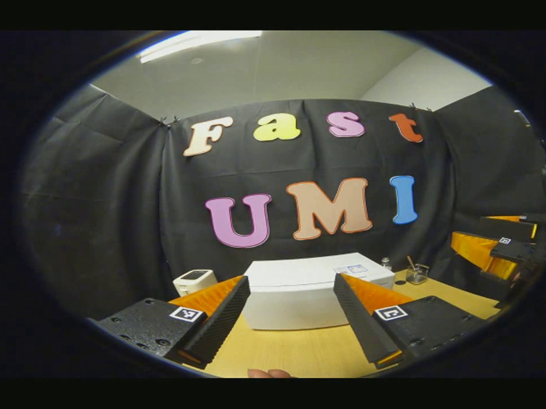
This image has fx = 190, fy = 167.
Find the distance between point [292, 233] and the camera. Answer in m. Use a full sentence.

From the viewpoint of this photo, point [292, 233] is 0.689 m away.

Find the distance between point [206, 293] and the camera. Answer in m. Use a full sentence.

From the viewpoint of this photo, point [206, 293] is 0.101 m away.

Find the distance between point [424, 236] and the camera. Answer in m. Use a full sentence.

From the viewpoint of this photo, point [424, 236] is 0.533 m away.

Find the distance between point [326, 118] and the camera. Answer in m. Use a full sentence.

From the viewpoint of this photo, point [326, 118] is 0.696 m away.

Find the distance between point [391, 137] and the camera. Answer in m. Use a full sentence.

From the viewpoint of this photo, point [391, 137] is 0.640 m away.

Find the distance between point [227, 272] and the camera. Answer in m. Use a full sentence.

From the viewpoint of this photo, point [227, 272] is 0.702 m away.

